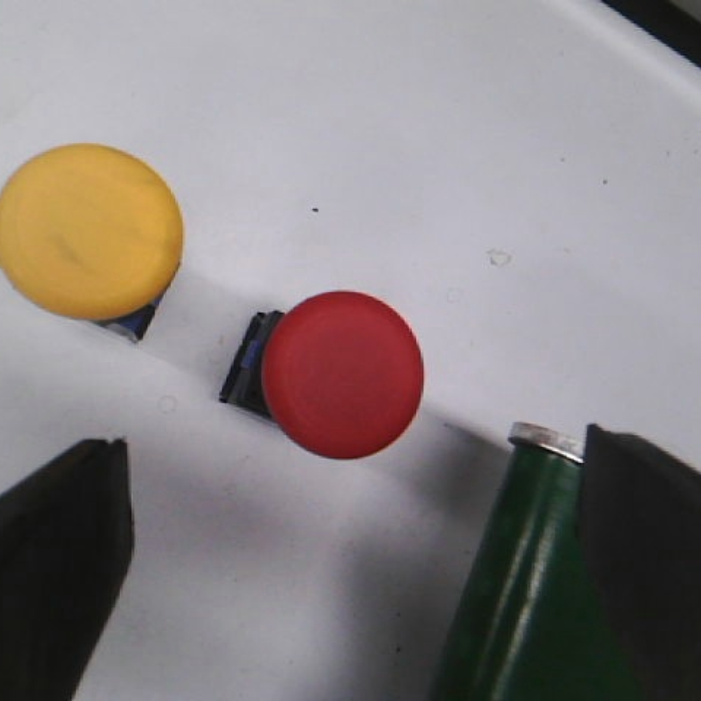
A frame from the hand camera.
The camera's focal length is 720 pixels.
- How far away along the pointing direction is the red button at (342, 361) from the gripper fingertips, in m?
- Around 0.053 metres forward.
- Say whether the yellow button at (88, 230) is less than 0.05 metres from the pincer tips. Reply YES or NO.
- NO.
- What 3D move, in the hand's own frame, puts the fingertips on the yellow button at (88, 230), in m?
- Move the gripper 0.056 metres left, 0.036 metres up and 0.054 metres forward.
